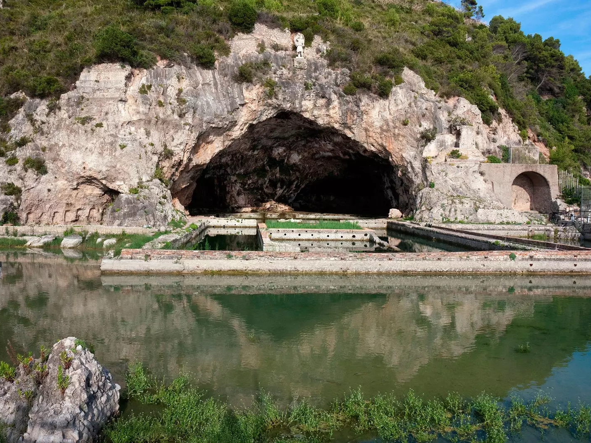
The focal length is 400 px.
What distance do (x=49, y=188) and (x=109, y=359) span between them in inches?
805

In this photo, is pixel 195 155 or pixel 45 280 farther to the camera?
pixel 195 155

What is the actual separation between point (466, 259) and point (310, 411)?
397 inches

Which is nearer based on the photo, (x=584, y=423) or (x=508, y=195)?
(x=584, y=423)

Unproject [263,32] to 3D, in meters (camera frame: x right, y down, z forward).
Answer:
(-2.40, -14.03, 29.67)

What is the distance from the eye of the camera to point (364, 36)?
32.7 meters

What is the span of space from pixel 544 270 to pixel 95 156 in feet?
76.3

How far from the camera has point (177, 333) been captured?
8077 mm

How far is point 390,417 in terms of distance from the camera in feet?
16.5

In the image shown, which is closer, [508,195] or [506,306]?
[506,306]

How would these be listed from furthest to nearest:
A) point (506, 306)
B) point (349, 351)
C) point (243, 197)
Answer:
point (243, 197) → point (506, 306) → point (349, 351)

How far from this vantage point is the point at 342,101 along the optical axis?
29394mm

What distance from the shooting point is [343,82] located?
29485 mm

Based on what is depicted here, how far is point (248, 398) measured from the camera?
18.2 ft

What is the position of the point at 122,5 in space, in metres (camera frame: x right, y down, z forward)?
(-12.92, -16.14, 30.01)

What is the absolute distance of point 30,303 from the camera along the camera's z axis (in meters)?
9.89

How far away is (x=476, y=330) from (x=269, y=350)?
455 centimetres

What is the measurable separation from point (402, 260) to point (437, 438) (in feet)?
29.2

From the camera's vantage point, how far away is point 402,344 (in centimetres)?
759

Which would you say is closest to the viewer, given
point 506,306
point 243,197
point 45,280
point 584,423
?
point 584,423

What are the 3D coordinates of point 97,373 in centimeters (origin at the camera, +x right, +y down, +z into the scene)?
(-243, 187, 496)

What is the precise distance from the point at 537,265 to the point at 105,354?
1329 centimetres

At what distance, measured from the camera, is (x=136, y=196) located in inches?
901
